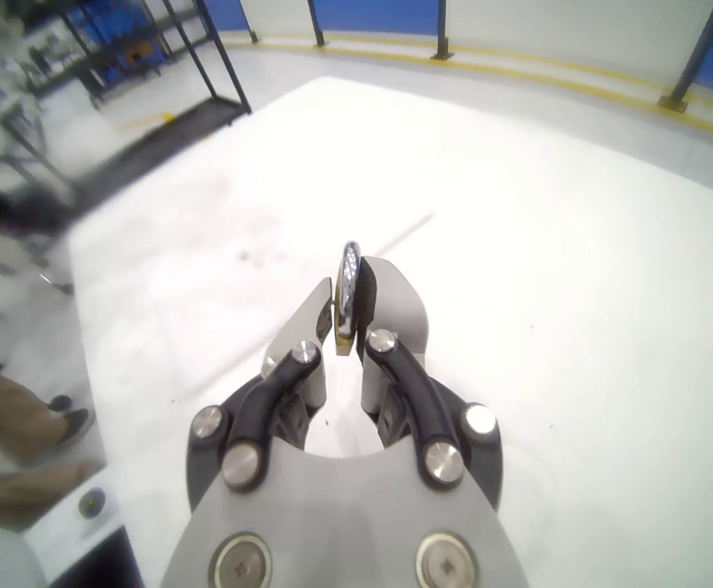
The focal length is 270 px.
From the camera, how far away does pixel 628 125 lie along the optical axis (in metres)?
1.128

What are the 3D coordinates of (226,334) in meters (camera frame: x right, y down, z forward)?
(-0.120, 0.051, 0.257)

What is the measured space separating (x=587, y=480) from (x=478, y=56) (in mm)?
2420

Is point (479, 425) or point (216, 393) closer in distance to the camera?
point (479, 425)

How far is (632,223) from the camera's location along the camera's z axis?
9.20 inches

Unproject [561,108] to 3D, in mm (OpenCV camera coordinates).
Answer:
(1081, -893, 1293)

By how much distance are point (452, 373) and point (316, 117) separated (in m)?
0.467

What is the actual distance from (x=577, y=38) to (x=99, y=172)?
247.3 centimetres

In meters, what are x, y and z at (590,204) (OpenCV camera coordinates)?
(0.240, -0.078, 0.255)

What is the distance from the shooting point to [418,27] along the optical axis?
1.921 m

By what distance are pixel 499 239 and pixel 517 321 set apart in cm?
8.6

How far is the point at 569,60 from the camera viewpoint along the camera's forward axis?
1.429m

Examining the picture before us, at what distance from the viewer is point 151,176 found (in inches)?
18.67

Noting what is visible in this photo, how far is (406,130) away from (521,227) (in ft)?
0.762

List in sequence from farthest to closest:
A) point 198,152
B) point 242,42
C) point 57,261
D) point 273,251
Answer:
point 242,42 → point 57,261 → point 198,152 → point 273,251

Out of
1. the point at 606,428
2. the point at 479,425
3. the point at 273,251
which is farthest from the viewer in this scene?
the point at 273,251

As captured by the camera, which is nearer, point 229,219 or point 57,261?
point 229,219

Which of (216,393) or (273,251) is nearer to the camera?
(216,393)

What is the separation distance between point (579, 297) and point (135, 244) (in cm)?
52.4

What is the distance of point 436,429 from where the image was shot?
0.063 metres

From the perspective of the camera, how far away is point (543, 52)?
1.494 m

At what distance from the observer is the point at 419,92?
1.702 m

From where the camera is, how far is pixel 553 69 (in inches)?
57.69
